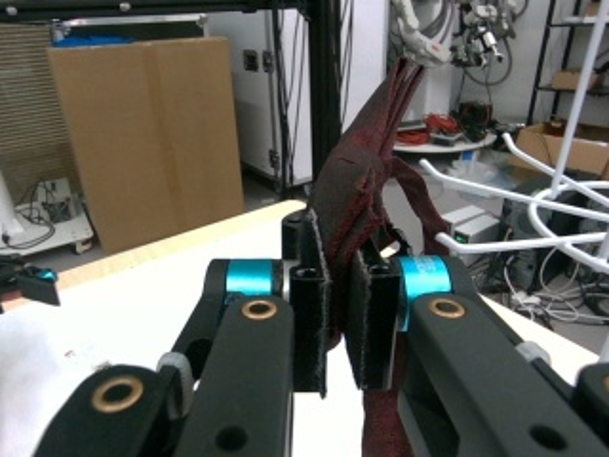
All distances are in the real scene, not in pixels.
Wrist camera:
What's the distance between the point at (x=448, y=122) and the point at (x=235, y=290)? 3.18 meters.
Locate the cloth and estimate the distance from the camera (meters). (x=366, y=191), 0.10 meters
